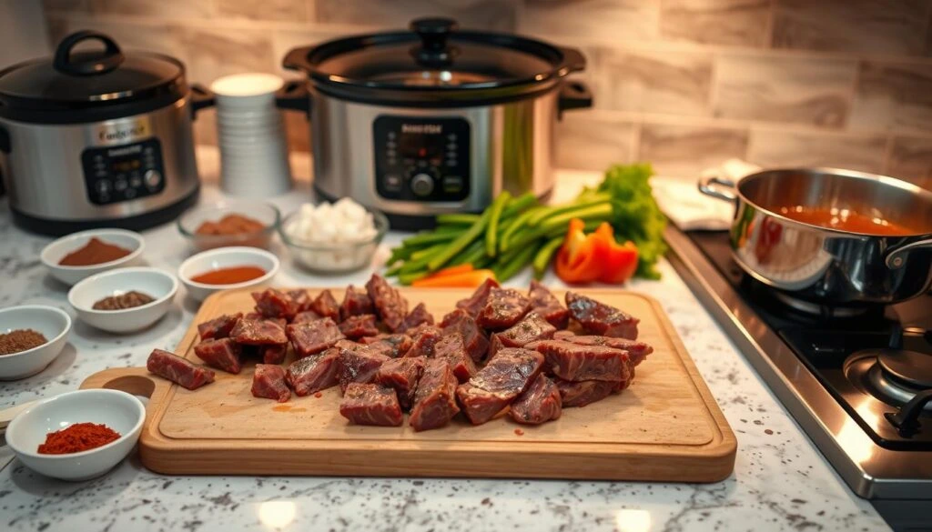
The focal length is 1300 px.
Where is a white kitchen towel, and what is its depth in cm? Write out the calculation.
Position in the image: (696, 201)
Opposite edges: (661, 210), (760, 168)
Apparent size = √((760 - 661)² + (210 - 168)²) = 108 px
Real size ≈ 12.2 cm
Depth = focal length × real size / apparent size = 1300 × 12.2 / 108 = 146.9 cm
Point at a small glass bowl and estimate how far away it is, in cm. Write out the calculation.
Position in the image: (335, 250)
Opposite edges: (289, 251), (380, 242)
Apparent size = √((380 - 289)² + (251 - 242)²) = 91 px
Real size ≈ 9.4 cm
Depth = focal length × real size / apparent size = 1300 × 9.4 / 91 = 134.3 cm
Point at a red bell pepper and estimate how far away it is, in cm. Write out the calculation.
Position in the image: (594, 256)
Opposite edges: (559, 252), (636, 261)
Apparent size = √((636 - 559)² + (261 - 252)²) = 78 px
Real size ≈ 8.0 cm
Depth = focal length × real size / apparent size = 1300 × 8.0 / 78 = 133.3 cm
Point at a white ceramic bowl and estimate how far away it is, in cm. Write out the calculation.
Position in the image: (72, 414)
Opposite edges: (9, 446), (145, 416)
Apparent size = √((145 - 9)² + (446 - 416)²) = 139 px
Real size ≈ 11.5 cm
Depth = focal length × real size / apparent size = 1300 × 11.5 / 139 = 107.6 cm
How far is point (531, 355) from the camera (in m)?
1.112
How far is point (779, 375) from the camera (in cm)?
115.7
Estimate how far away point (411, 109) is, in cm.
136.0
